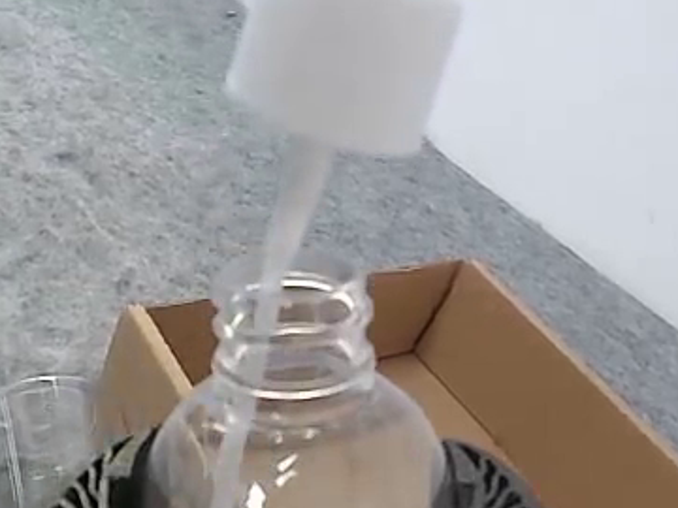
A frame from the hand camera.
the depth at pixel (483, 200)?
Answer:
517 mm
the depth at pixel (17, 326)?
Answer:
285 mm
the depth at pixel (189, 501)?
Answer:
110 mm
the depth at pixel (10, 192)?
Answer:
343 mm
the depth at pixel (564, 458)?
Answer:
318 mm
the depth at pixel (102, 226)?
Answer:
349 mm
